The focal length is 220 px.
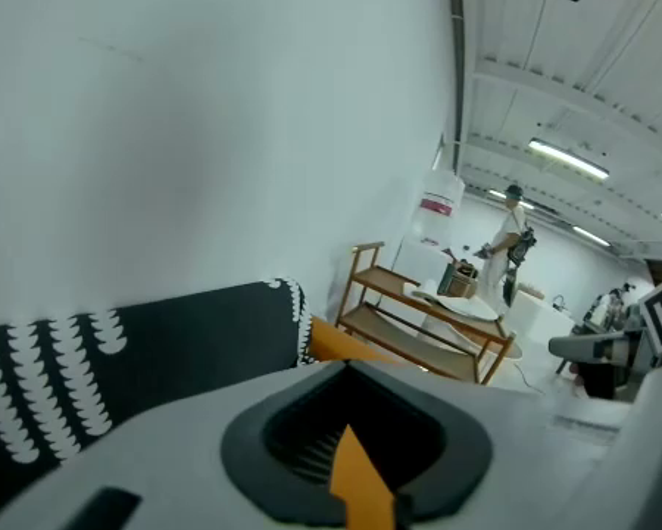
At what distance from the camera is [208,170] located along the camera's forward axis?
342 millimetres

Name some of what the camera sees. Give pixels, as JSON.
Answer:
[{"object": "patterned backrest", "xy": [86, 352]}]

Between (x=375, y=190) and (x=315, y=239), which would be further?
(x=375, y=190)

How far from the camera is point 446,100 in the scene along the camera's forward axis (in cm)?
169.4

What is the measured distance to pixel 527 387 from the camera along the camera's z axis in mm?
1487

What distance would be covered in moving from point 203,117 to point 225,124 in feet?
0.15

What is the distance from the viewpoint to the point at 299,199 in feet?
1.92

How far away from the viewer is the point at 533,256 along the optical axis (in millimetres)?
3928

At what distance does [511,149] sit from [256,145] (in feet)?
13.67

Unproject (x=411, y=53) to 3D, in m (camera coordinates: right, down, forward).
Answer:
(0.376, -1.004, 0.761)

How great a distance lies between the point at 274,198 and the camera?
507 millimetres

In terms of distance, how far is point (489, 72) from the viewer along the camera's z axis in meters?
1.42

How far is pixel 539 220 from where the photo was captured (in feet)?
12.85

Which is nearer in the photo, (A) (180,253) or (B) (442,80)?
(A) (180,253)

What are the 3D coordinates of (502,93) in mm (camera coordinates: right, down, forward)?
(1937, -1926, 1697)

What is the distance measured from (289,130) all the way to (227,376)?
0.56 meters

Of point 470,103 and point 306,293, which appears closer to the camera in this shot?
point 306,293

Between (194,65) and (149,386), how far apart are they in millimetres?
512
